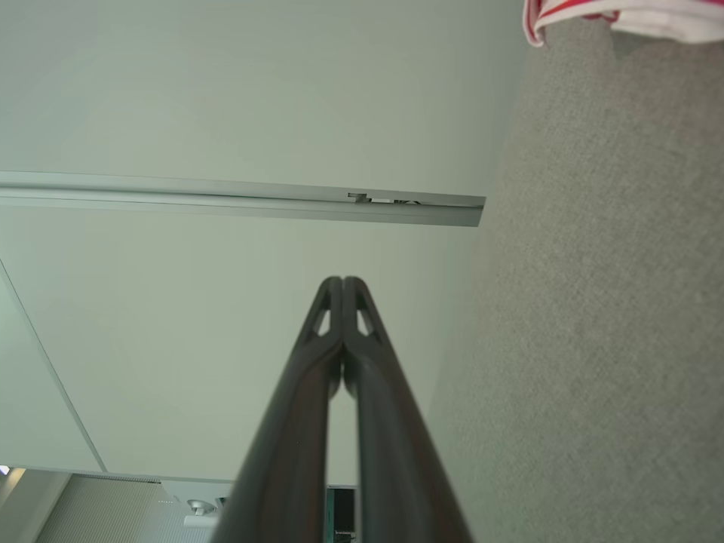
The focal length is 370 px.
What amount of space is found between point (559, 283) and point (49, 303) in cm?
101.5

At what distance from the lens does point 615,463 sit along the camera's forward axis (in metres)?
0.183

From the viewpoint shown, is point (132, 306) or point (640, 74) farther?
point (132, 306)

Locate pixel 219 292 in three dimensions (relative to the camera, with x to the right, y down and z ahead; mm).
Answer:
(-317, 47, 804)

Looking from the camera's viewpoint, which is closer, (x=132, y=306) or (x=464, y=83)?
(x=464, y=83)

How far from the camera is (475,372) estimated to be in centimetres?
36.9

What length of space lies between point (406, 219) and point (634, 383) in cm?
57.1

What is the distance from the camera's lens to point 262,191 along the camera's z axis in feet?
2.237

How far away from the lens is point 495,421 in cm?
31.6

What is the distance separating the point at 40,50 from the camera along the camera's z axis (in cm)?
53.9

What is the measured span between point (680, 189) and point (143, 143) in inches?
28.65

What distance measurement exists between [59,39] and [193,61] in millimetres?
210

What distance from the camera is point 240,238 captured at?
2.404 ft

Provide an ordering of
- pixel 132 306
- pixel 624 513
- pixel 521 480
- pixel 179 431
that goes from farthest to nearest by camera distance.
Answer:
pixel 179 431, pixel 132 306, pixel 521 480, pixel 624 513

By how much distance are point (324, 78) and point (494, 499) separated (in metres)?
0.585

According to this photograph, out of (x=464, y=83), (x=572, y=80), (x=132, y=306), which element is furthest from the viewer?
(x=132, y=306)

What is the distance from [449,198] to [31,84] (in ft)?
2.440

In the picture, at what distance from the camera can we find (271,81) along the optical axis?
57.5 centimetres

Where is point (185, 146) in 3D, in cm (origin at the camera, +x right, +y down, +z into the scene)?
(-31.1, -22.0, 63.2)

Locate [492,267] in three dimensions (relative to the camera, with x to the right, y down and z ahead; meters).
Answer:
(0.121, -0.004, 0.350)

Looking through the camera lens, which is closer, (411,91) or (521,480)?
(521,480)

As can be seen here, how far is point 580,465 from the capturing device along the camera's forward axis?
0.207 meters

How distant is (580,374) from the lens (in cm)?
21.0
